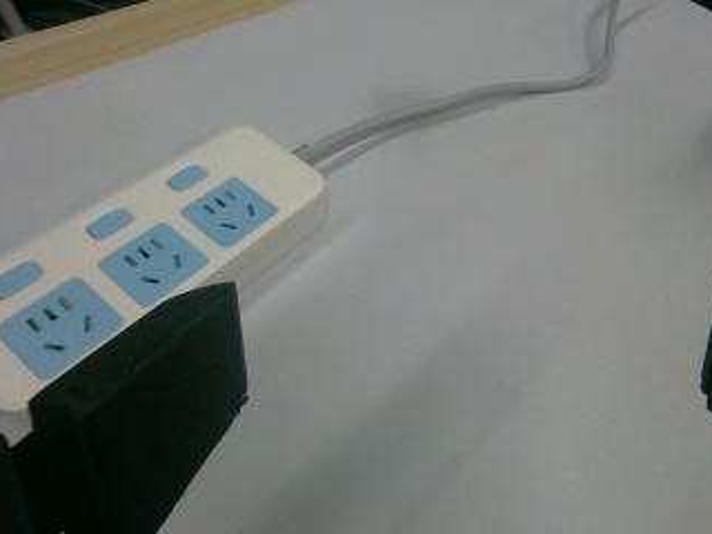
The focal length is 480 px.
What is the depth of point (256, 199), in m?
0.243
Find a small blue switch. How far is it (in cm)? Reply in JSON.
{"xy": [12, 283], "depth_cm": 19.8}
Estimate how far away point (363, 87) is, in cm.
35.2
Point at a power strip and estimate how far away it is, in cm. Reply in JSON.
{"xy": [212, 216], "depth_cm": 23.2}
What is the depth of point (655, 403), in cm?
24.4
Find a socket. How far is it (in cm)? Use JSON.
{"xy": [159, 261], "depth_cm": 21.4}
